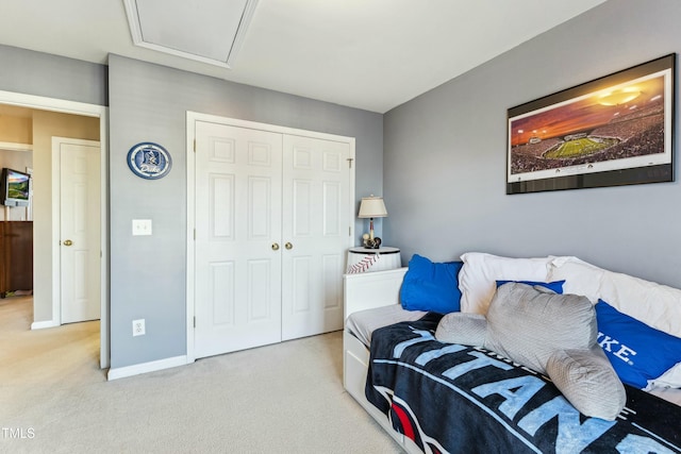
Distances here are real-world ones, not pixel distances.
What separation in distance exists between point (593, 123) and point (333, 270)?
2.26 m

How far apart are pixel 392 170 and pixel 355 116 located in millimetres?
675

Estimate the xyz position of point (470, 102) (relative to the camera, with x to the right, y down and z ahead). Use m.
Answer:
(0.99, -0.95, 2.34)

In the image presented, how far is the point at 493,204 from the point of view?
7.24 ft

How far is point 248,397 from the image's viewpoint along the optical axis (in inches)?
77.8

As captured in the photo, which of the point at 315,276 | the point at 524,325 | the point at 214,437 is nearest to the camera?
the point at 524,325

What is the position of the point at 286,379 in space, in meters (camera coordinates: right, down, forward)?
(-0.39, 1.09, 2.21)

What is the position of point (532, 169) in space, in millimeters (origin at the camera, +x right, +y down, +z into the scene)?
(1219, -365, 1950)

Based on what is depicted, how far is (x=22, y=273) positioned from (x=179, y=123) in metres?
4.14

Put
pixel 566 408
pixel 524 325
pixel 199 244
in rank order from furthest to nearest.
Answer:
pixel 199 244
pixel 524 325
pixel 566 408

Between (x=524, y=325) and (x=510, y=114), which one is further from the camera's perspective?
(x=510, y=114)

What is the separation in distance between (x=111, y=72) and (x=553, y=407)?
3.10 metres

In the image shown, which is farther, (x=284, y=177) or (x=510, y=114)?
(x=284, y=177)

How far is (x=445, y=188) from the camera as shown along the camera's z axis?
8.50 ft

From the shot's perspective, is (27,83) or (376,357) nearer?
(376,357)

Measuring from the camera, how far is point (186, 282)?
7.98ft

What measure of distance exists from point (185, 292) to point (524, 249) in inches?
98.1

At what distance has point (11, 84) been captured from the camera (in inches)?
81.6

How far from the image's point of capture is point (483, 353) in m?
1.39

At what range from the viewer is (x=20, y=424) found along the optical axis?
5.51ft

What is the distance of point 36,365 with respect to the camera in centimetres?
235

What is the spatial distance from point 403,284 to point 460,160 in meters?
1.09

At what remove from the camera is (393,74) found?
2.44 metres
